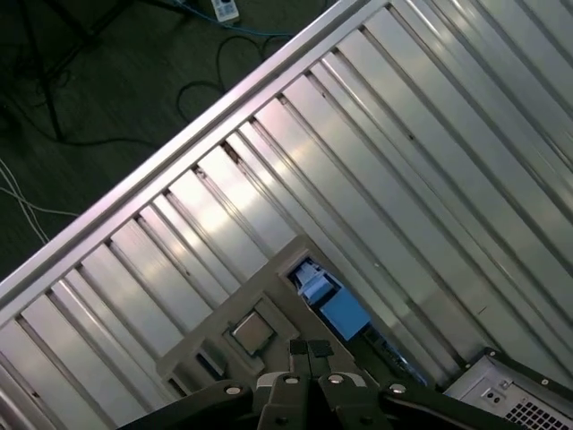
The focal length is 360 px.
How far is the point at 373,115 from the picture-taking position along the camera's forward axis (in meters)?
0.389

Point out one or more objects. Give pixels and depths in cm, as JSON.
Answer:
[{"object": "dark floor", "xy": [81, 81], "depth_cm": 119.0}, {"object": "grey plate", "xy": [261, 297], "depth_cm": 35.8}]

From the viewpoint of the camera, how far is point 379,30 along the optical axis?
0.392 metres

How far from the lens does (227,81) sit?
121.0 centimetres

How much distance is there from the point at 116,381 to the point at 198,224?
0.183 meters

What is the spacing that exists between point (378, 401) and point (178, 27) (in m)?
1.373

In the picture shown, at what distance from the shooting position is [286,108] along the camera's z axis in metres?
0.386

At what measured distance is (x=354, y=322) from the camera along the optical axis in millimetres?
218

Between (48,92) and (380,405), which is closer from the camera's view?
(380,405)

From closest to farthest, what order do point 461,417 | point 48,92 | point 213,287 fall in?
point 461,417 < point 213,287 < point 48,92

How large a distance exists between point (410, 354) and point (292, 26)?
1189 mm

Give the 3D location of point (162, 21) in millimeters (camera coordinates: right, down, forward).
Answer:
(-419, -679, 1207)

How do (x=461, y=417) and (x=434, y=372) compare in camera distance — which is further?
(x=434, y=372)

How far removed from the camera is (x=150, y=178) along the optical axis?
381mm

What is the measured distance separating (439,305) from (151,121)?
43.44 inches

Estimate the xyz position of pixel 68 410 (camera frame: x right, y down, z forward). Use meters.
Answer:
(-0.224, 0.198, 0.364)

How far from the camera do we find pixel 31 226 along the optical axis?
1.176 meters

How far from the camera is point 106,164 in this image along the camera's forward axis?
118.5cm
